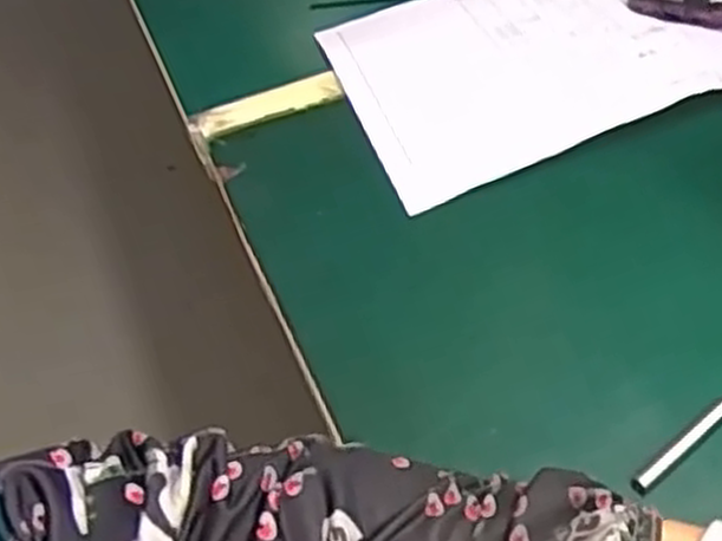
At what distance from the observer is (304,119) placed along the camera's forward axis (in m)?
0.588

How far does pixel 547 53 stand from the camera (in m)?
0.592

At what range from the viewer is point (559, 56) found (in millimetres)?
587

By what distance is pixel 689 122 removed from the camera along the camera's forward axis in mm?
504

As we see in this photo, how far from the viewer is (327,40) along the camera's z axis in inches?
26.01

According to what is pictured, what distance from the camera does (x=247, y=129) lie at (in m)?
0.588

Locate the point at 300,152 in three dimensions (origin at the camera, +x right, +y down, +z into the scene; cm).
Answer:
(-3.4, -7.1, 56.2)

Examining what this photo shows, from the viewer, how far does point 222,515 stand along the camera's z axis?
30.9cm

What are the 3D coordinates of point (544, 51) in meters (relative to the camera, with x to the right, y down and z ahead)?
(0.122, -0.147, 0.595)

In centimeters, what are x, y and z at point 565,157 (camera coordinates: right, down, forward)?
(11.7, -6.5, 51.0)

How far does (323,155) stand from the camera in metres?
0.555

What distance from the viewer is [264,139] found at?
1.899ft
